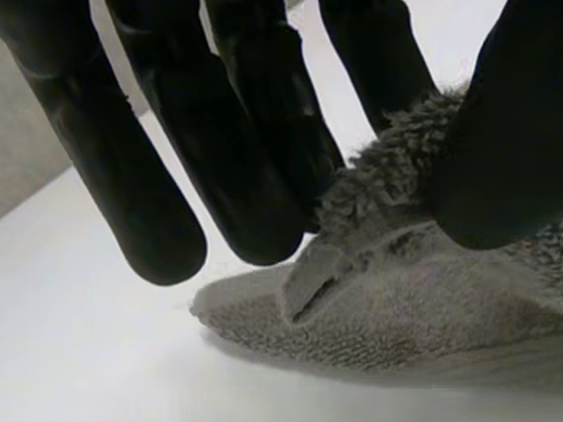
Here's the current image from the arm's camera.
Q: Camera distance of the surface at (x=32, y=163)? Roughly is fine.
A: Depth: 0.70 m.
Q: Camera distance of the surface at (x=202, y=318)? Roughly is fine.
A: Depth: 0.33 m.
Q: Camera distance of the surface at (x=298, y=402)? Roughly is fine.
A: Depth: 0.26 m.
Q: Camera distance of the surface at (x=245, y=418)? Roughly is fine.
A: Depth: 0.27 m.
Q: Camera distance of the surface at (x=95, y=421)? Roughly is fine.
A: Depth: 0.32 m.
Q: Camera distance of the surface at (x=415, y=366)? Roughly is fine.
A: Depth: 0.25 m.
